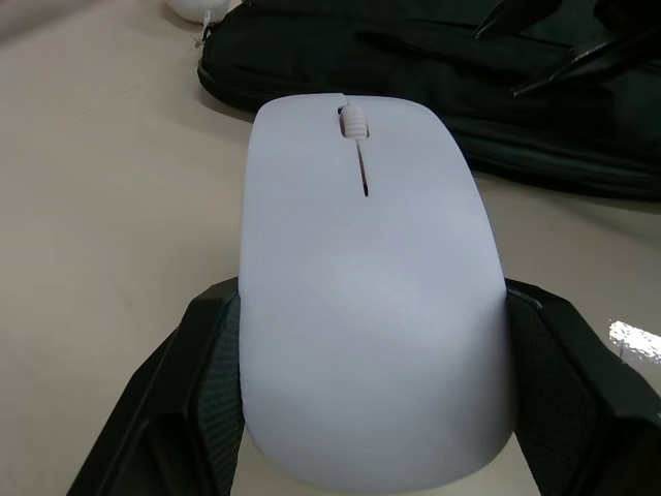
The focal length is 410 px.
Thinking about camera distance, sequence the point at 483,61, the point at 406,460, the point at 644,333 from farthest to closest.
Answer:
the point at 483,61, the point at 644,333, the point at 406,460

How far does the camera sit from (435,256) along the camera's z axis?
0.085 metres

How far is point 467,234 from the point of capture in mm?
89

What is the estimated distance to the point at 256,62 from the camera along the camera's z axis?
27.4 cm

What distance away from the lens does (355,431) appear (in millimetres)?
73

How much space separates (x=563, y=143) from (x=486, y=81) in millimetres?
61

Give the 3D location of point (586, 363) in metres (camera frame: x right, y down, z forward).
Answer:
(0.039, 0.018, 0.062)

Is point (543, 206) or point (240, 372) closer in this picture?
point (240, 372)

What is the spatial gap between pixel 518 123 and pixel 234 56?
7.59 inches

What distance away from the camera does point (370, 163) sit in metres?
0.101

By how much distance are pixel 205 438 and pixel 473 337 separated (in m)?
0.051

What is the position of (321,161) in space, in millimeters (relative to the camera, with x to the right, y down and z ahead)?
(-2, -21, 101)

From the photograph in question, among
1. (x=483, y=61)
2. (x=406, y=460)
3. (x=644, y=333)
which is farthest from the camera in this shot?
(x=483, y=61)

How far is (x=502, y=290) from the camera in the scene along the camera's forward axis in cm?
8.4

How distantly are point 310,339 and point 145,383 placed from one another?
0.095 feet

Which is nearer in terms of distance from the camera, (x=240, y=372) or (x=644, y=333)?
(x=240, y=372)

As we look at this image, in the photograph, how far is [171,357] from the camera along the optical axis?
0.066 m

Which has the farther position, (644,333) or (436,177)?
(644,333)

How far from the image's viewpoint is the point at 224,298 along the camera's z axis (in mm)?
79

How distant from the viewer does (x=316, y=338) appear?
77mm

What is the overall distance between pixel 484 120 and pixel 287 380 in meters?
0.227

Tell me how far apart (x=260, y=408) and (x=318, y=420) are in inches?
0.43

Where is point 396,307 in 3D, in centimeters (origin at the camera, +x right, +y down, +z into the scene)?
(1.3, 1.2, 7.9)
